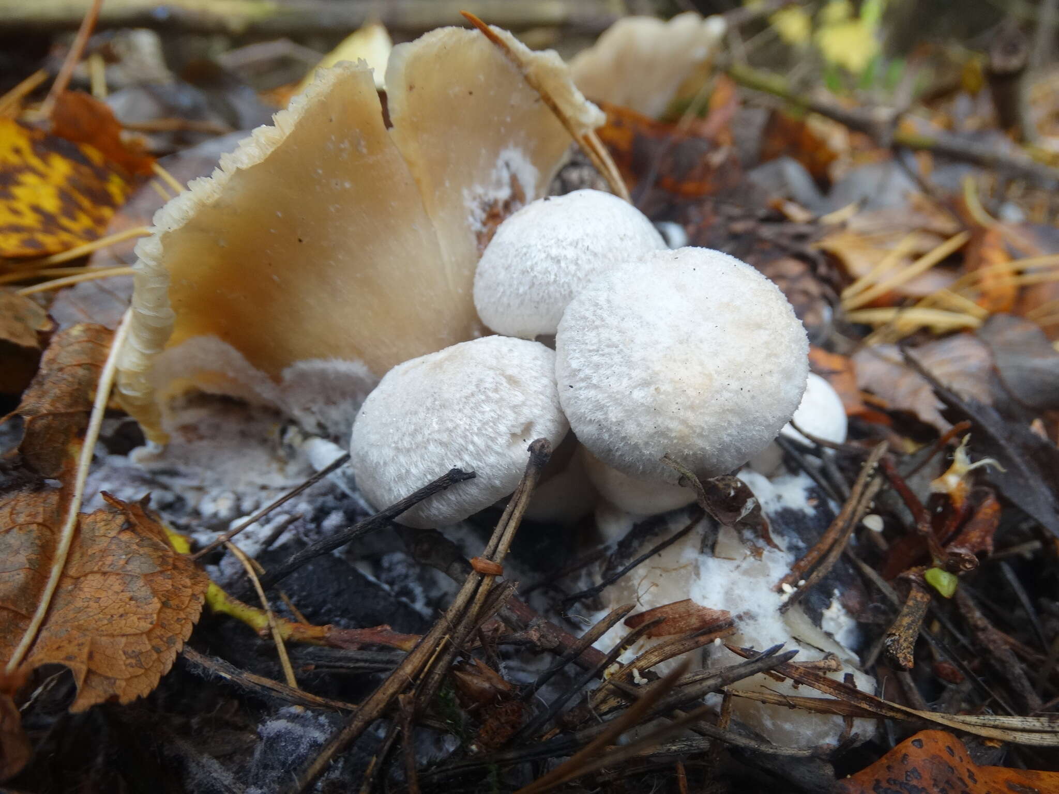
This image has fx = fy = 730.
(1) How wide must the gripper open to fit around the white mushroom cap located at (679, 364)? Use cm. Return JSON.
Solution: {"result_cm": 2.9}
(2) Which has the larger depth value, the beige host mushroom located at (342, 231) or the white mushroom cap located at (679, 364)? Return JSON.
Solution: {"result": "beige host mushroom"}
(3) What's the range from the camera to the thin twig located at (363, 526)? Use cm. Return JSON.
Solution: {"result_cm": 9.6}
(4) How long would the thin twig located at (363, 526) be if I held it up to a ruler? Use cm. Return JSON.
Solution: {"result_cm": 3.1}
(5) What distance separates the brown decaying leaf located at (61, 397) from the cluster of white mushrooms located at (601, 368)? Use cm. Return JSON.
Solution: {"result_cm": 7.5}
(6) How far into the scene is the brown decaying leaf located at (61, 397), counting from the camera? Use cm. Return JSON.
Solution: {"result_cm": 10.2}
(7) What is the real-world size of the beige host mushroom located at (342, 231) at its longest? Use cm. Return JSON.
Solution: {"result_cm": 8.2}
